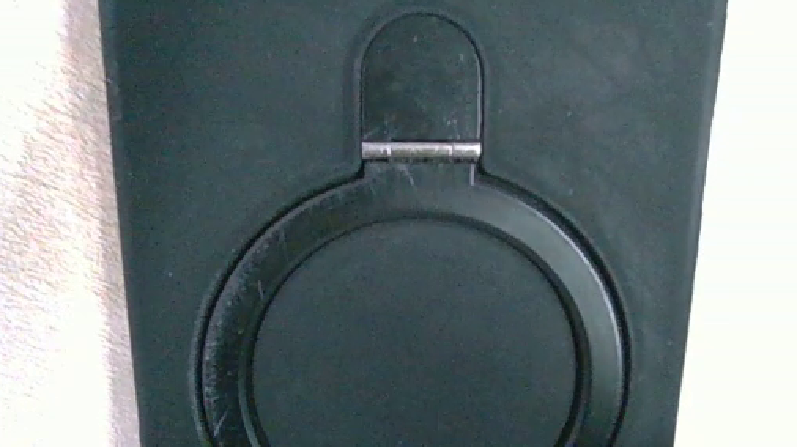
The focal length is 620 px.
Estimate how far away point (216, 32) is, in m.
0.072
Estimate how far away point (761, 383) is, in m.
0.101
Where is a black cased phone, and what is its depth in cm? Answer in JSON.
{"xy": [416, 99], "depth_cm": 7.4}
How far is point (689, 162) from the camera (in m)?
0.078
